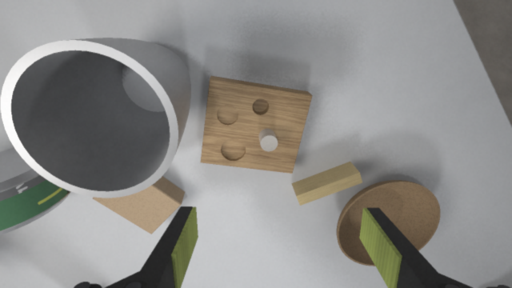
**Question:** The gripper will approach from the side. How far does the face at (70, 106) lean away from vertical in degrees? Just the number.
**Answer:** 3

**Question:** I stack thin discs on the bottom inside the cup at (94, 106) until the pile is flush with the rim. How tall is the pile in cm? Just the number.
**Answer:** 10.8

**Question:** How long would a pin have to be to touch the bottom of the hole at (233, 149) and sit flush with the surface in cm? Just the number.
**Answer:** 0.4

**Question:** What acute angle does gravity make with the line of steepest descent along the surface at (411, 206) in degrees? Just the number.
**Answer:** 50

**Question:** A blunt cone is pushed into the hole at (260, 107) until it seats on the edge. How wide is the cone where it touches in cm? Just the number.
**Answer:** 1.4

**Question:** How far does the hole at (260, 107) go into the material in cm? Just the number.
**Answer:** 0.9

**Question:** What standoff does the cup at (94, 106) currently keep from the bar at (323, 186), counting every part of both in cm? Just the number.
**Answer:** 12.4

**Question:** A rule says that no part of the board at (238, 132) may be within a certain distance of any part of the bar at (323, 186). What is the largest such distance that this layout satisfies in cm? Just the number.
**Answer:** 1.9

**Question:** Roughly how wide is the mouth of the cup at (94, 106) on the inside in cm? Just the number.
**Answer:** 6.8

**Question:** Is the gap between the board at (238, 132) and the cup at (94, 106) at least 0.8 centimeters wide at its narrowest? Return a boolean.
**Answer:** true

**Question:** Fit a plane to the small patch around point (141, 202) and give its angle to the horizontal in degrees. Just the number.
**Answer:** 0

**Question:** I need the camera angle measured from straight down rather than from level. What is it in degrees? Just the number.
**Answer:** 24

